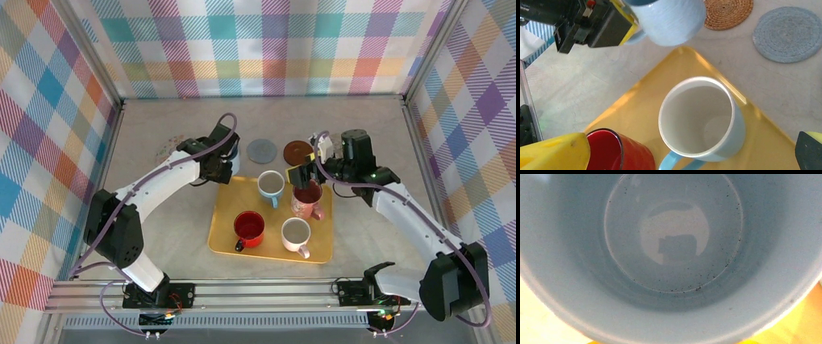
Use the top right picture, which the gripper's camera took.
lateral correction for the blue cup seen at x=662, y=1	left
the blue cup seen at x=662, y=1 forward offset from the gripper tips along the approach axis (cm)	18.8
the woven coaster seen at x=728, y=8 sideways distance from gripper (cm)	7.3 to the right
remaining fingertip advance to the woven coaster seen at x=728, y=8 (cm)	34.7
